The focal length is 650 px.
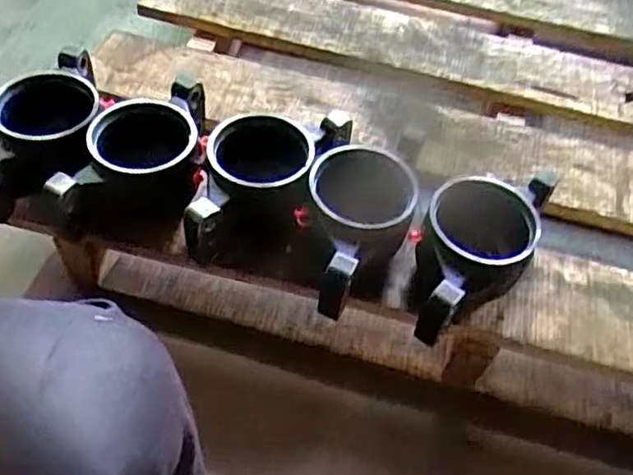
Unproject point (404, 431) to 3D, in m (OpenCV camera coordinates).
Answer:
(0.101, 0.223, 0.741)

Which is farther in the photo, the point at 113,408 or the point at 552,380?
the point at 552,380

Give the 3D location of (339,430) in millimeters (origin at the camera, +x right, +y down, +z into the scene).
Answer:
(27, 220, 738)

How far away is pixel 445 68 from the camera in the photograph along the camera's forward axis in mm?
1044

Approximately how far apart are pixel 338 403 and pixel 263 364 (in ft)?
0.34

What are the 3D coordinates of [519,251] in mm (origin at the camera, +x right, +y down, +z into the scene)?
(199, 14, 634)

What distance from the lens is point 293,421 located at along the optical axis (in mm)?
734

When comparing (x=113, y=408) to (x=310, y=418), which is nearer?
(x=113, y=408)

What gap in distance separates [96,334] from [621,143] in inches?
37.71

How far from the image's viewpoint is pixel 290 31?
109.9cm

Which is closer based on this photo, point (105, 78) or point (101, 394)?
point (101, 394)

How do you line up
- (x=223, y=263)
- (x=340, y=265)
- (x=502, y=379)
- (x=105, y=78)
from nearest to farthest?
1. (x=340, y=265)
2. (x=223, y=263)
3. (x=502, y=379)
4. (x=105, y=78)

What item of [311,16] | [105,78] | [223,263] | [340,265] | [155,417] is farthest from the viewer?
[311,16]

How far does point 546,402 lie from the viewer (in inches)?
31.06

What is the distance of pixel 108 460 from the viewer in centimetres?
23.7

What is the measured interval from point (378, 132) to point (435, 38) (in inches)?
10.89

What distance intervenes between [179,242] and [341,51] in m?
0.47

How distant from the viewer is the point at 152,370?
0.27 metres

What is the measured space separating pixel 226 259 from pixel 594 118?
0.63m

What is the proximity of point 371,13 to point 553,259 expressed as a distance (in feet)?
1.86

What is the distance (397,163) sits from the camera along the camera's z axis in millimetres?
739

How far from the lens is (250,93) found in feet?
3.03

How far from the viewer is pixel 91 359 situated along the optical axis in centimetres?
25.2
